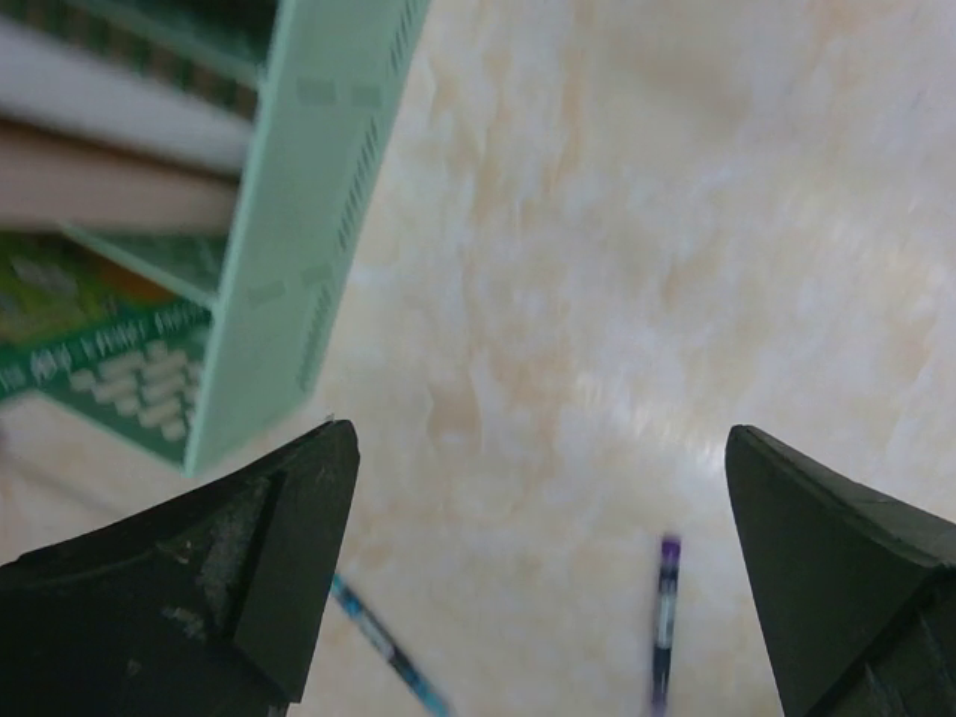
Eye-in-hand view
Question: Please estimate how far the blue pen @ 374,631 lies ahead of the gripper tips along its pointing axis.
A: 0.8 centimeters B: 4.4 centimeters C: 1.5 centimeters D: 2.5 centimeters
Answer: B

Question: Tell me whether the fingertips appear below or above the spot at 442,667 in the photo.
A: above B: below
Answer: A

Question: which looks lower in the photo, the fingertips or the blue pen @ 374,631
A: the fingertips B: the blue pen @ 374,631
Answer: B

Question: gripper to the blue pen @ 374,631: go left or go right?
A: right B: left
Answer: B

